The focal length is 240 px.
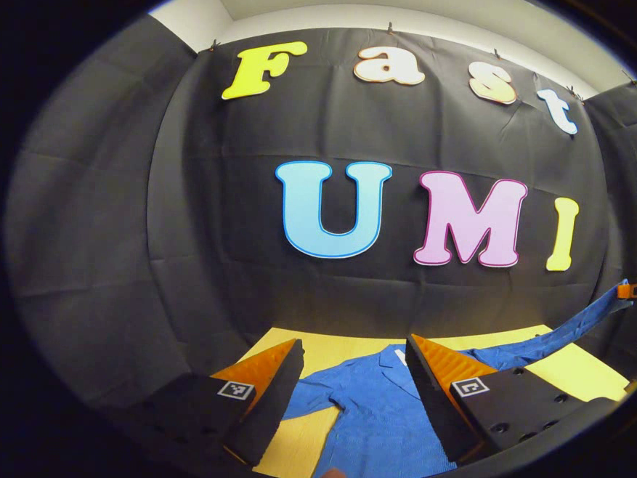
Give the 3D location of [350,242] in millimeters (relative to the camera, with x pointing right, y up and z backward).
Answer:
(87, -10, -633)

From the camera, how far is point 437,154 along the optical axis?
534 millimetres

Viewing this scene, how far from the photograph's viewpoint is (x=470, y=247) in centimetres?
57.2

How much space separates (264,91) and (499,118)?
735 millimetres

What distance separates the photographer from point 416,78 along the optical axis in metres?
0.486

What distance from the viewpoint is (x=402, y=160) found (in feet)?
1.828

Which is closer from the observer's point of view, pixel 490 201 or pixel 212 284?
pixel 490 201

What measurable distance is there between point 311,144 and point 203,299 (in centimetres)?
66.2

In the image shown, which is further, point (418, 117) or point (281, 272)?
point (281, 272)

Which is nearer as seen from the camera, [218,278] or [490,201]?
[490,201]

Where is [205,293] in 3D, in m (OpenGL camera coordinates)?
(-0.398, -0.211, -0.723)

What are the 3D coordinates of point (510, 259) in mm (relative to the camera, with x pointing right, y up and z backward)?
(604, -75, -551)

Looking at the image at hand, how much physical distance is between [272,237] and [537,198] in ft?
2.823

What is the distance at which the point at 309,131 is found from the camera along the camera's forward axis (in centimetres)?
57.5

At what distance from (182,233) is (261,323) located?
441mm

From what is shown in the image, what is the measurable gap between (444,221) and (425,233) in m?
0.064

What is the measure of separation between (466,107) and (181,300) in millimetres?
1138

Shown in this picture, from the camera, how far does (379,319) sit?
69.0 centimetres

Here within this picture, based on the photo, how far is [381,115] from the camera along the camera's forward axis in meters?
0.535

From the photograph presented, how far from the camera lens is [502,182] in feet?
1.665

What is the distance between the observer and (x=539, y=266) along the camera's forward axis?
1.715 ft
